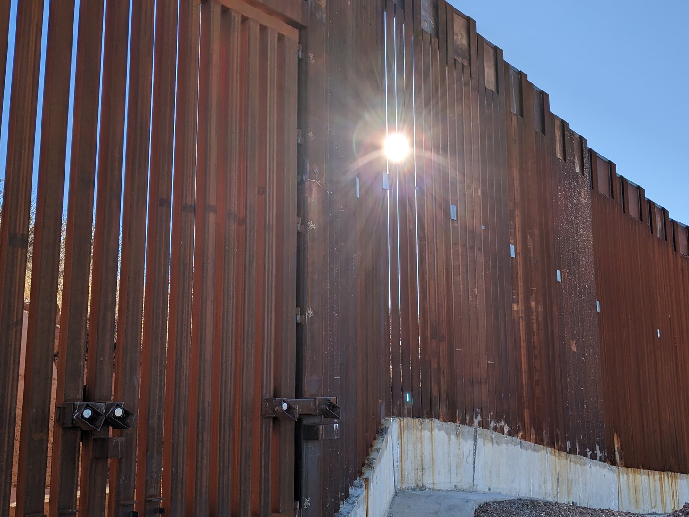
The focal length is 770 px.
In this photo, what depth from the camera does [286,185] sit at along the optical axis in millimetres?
5546

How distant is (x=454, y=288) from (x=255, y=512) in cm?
443

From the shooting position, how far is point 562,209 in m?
12.2

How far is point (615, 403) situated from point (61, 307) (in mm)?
11128

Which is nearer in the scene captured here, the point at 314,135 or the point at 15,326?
the point at 15,326

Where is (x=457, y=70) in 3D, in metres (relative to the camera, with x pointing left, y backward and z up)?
(-1.43, -9.67, 2.39)

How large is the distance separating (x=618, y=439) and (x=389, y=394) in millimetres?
7216

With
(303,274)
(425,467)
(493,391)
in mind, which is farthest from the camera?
(493,391)

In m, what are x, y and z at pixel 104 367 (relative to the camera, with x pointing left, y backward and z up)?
(1.28, -4.20, -0.58)

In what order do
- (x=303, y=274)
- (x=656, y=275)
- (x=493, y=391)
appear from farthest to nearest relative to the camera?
(x=656, y=275) > (x=493, y=391) > (x=303, y=274)

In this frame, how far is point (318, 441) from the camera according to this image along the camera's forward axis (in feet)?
18.0

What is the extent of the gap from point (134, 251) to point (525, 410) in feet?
22.6

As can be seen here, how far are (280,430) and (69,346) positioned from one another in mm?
1708

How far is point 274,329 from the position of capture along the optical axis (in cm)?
535

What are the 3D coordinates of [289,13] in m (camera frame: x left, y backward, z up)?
(0.41, -5.78, 1.83)

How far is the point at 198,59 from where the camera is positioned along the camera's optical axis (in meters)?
5.01

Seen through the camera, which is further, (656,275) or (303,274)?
(656,275)

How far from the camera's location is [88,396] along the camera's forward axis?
417 centimetres

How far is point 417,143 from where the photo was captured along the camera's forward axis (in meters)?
8.51

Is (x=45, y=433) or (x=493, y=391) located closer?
(x=45, y=433)

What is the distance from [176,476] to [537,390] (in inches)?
274

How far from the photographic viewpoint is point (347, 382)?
20.7ft

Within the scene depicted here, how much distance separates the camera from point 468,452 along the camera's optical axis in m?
8.33
